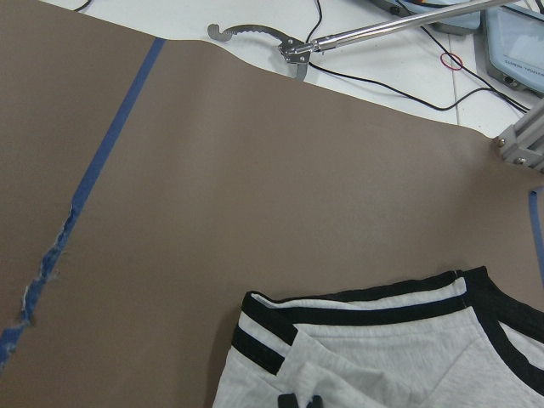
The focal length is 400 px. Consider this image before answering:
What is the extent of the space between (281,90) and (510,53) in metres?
0.500

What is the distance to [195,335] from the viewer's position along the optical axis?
263 mm

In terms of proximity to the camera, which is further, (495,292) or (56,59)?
(56,59)

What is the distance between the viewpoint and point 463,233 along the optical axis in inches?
14.09

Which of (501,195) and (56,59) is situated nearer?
(56,59)

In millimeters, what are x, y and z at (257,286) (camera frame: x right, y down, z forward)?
(-11, 59, 289)

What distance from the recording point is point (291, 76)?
1.849ft

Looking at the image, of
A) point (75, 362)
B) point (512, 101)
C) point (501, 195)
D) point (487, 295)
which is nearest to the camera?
point (75, 362)

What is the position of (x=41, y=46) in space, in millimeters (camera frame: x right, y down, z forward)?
(-209, -145, 356)

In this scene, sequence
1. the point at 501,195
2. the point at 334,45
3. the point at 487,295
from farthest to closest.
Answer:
the point at 334,45, the point at 501,195, the point at 487,295

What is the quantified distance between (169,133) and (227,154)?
0.173 feet

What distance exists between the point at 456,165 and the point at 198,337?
30.1 centimetres

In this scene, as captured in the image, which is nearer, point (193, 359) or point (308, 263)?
point (193, 359)

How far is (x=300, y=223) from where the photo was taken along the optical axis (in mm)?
324

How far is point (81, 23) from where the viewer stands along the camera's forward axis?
15.00 inches

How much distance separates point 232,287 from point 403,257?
14.6 cm

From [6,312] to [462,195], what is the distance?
1.255 feet

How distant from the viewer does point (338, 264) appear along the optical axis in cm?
31.4

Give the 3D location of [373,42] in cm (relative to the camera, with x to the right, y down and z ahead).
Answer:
(16.6, -26.8, 64.7)

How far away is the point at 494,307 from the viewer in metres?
0.324

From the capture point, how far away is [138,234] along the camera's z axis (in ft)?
0.948

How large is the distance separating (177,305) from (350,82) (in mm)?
446

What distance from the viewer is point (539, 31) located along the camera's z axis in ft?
2.383
